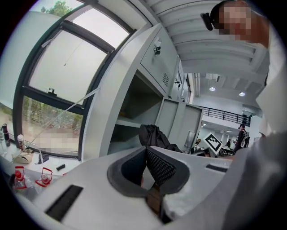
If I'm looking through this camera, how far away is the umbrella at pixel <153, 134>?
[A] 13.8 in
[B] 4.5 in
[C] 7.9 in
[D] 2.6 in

[C] 7.9 in

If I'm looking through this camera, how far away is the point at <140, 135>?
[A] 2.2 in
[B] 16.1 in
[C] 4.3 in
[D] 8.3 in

[D] 8.3 in

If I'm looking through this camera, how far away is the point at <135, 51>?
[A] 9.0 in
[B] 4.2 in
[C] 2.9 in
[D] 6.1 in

[A] 9.0 in

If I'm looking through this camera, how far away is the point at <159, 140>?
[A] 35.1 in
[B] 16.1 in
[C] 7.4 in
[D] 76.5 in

[C] 7.4 in

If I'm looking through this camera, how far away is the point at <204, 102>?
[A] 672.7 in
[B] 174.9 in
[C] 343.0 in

[B] 174.9 in

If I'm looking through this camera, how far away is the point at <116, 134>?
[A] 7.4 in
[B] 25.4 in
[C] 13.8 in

[B] 25.4 in

